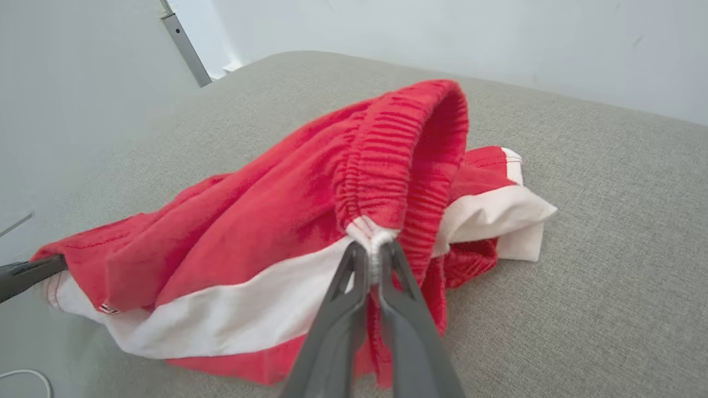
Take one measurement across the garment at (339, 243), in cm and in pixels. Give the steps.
Real size ≈ 28.7 cm
Edges: (120, 346), (520, 160)
Apparent size = √((520 - 120)² + (346 - 160)²) = 441 px
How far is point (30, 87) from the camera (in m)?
0.772
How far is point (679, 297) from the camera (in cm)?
17.0
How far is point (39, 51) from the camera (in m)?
0.771
